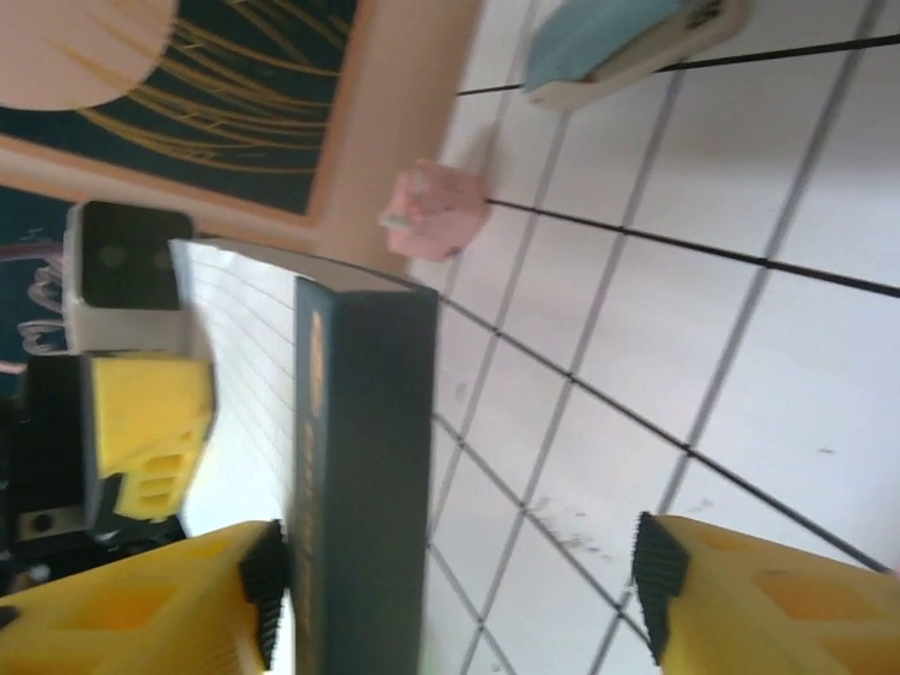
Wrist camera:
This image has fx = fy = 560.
How would you describe where the book near (359,478) is, relative to the fingers, on all three gripper axes?
A. 0.013 metres left; 0.027 metres up; 0.014 metres back B. 0.013 metres left; 0.027 metres down; 0.014 metres back
Answer: A
